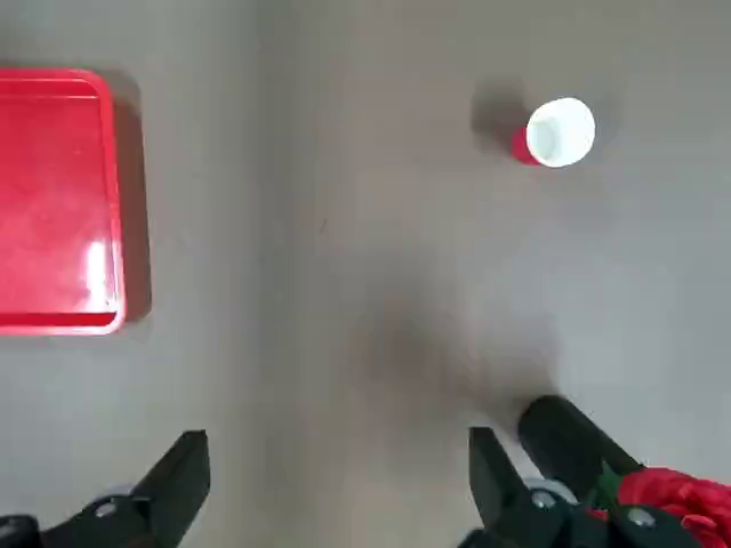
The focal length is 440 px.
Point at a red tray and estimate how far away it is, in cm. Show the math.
Pixel: (62, 285)
Opposite edges: (62, 70), (62, 333)
Size in the image = 333 - 70 = 263 px
Physical size: about 33.0 cm
Distance from the camera = focal length * physical size / size in the image = 440 * 33.0 / 263 = 55.2 cm
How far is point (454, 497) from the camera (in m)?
0.644
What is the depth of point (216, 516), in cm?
64.6
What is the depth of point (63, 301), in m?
0.599
